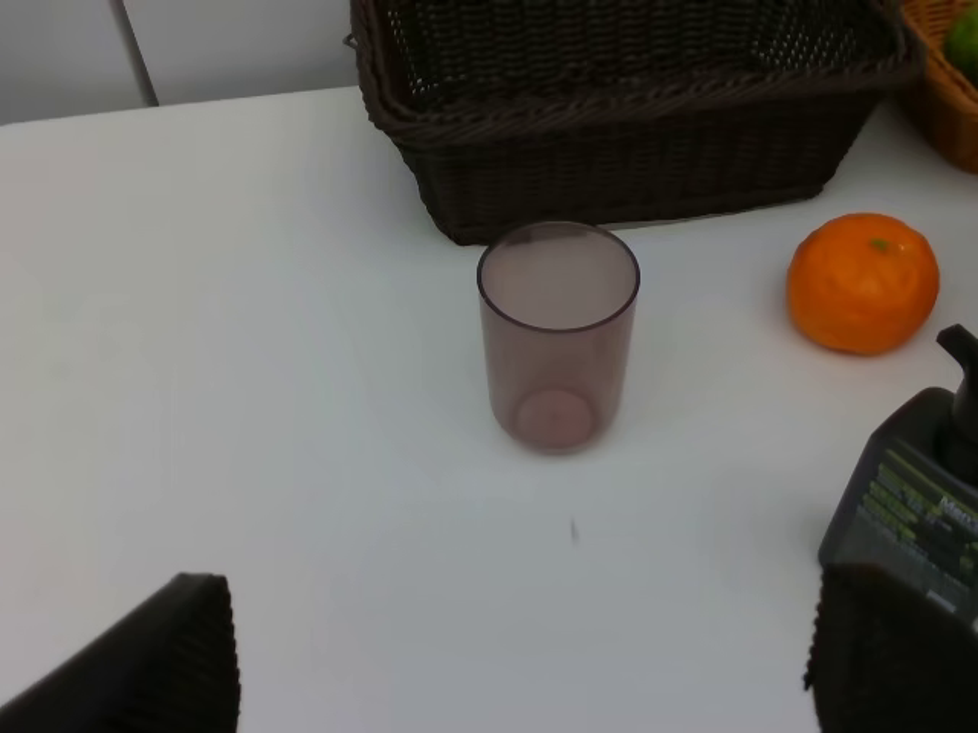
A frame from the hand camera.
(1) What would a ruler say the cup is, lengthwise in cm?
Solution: 10.9 centimeters or so.
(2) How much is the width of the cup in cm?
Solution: Close to 6.4 centimeters.
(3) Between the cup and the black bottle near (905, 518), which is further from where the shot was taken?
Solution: The cup is deeper.
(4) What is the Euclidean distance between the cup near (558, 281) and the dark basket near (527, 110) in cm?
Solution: Around 9.7 centimeters.
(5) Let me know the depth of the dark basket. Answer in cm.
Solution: Depth: 46.6 centimeters.
